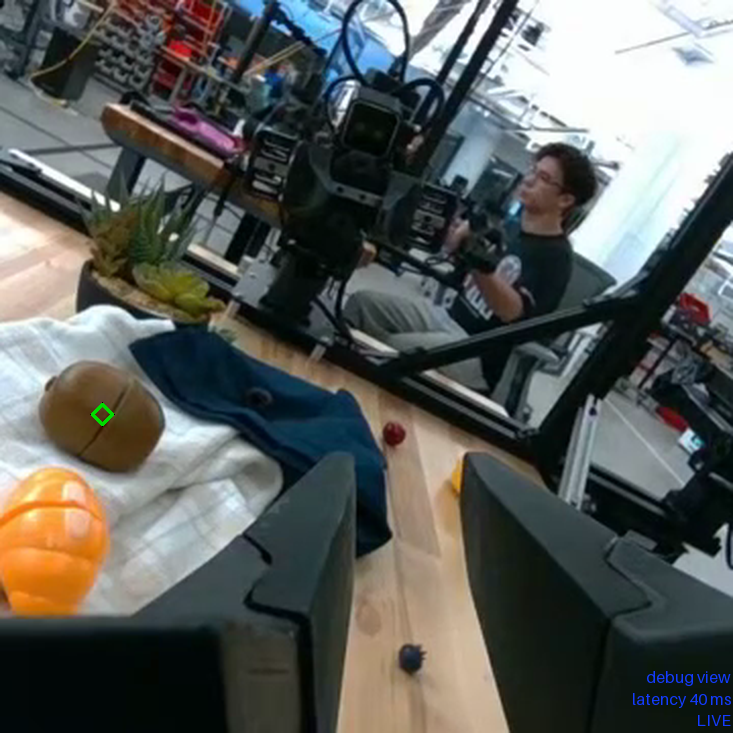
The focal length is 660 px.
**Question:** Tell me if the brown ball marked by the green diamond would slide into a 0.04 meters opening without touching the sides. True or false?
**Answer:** False.

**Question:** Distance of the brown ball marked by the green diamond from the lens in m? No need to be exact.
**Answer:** 0.35

